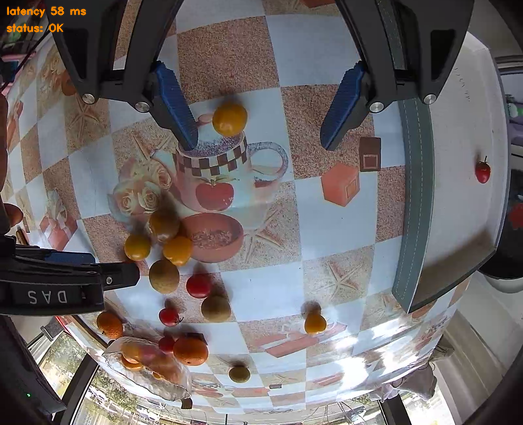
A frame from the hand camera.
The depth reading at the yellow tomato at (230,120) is 0.107 metres.
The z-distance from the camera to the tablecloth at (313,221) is 0.143 metres.
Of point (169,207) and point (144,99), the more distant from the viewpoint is point (169,207).
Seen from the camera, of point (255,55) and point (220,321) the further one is point (220,321).
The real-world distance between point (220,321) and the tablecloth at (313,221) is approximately 0.112 metres.
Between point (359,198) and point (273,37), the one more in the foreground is point (273,37).
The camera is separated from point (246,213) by 0.140 metres.
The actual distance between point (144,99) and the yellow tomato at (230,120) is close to 0.052 metres.
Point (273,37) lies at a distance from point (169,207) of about 0.144 metres.
